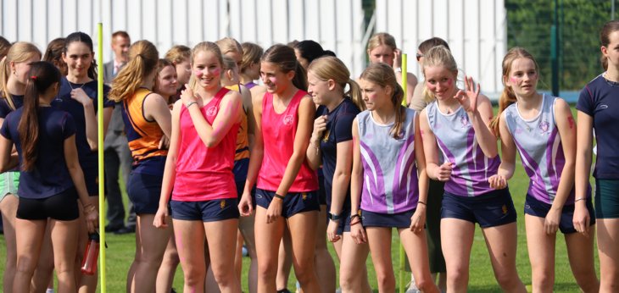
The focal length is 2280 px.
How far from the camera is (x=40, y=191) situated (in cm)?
1445

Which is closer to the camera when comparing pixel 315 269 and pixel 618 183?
pixel 618 183

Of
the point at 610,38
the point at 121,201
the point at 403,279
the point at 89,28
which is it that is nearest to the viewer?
the point at 610,38

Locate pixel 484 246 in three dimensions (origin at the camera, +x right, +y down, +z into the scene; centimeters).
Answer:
(174, 100, 2261)

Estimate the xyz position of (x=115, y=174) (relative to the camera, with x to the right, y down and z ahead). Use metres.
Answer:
(-2.18, 0.31, 25.72)

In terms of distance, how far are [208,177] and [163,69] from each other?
1982mm

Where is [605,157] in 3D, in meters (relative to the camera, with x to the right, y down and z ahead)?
(1.69, 0.07, 13.07)

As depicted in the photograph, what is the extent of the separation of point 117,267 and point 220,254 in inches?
278

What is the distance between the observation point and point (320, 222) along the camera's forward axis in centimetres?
1616

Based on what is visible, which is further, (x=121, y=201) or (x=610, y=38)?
(x=121, y=201)

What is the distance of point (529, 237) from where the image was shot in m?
13.6

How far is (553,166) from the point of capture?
44.0 ft

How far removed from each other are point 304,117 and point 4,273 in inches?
107

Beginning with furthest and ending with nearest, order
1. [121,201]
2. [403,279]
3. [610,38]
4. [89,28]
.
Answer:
[89,28]
[121,201]
[403,279]
[610,38]

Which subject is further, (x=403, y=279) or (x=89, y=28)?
(x=89, y=28)

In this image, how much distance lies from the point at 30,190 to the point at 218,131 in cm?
148

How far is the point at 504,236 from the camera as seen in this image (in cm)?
1375

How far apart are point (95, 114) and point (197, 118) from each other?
1946 millimetres

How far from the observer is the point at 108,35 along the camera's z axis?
140 ft

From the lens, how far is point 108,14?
42125 millimetres

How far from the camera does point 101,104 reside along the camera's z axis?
47.9 feet

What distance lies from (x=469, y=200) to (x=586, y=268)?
0.84 m

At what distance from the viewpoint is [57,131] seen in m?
14.2
